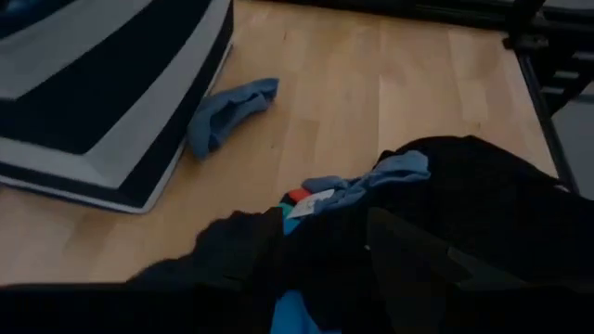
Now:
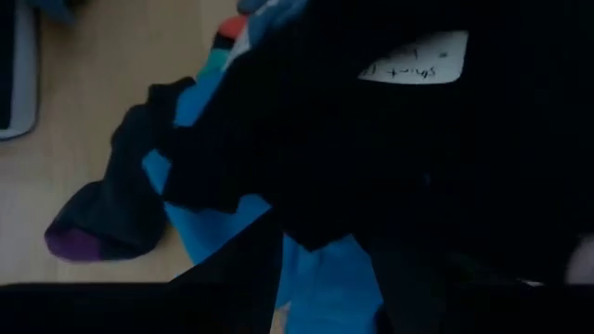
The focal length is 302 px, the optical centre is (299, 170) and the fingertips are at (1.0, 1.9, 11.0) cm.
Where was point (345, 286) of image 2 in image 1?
out of view
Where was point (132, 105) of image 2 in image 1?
[217, 217]
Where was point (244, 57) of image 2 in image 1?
[309, 222]
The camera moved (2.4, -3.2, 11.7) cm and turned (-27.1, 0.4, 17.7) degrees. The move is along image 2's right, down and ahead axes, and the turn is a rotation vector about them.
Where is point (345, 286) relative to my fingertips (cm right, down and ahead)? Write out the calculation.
In image 1: out of view, so can't triangulate
Depth by eye ≈ 12.3 cm
Right of the camera = (x − centre x) × depth ÷ focal length = (345 − 299) × 12.3 ÷ 302 = 1.9 cm
Down from the camera = (y − centre y) × depth ÷ focal length = (286 − 170) × 12.3 ÷ 302 = 4.7 cm
Offset = (right, down, depth) − fingertips = (1.9, 4.7, 12.3) − (1.0, 1.9, 11.0) = (0.9, 2.8, 1.3) cm
If I closed now, would that point be between the fingertips? no
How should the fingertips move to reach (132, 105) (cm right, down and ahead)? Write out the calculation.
In image 1: (217, 217)
Lens distortion: small
Corrected for the turn = (217, 217) rotated by (27.1, -0.4, -17.7) degrees = (209, 97)
Parallax in x = 209 − 132 = 77 px
Pixels from centre = 209 − 299 = -90 px
Depth = (focal length × move right − pixels from centre × move ahead) ÷ parallax = (302 × 2.4 − (-90) × 11.7) ÷ 77 = (724.8 − (-1053)) ÷ 77 = 1777.8 ÷ 77 = 23.1 cm
Right of the camera = (x − centre x) × depth ÷ focal length = (132 − 299) × 23.1 ÷ 302 = -12.8 cm
Down from the camera = (y − centre y) × depth ÷ focal length = (105 − 170) × 23.1 ÷ 302 = -5.0 cm
Offset = (right, down, depth) − fingertips = (-12.8, -5.0, 23.1) − (1.0, 1.9, 11.0) = (-13.8, -6.9, 12.1) cm
If I closed now, would that point be between the fingertips? no
